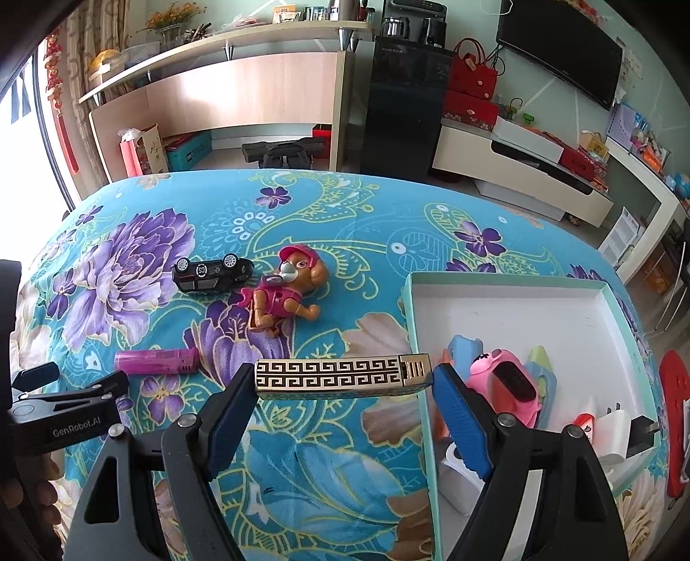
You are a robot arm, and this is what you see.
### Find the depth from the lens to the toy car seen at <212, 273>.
193 millimeters.

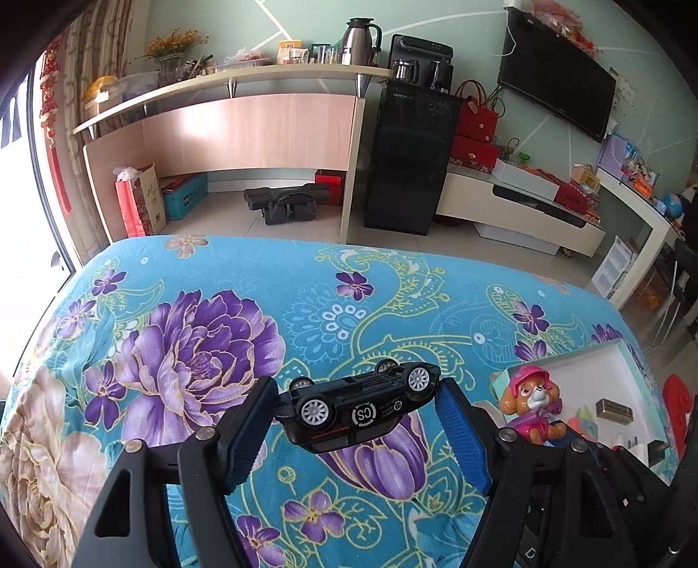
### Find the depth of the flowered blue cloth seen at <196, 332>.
246 millimeters.

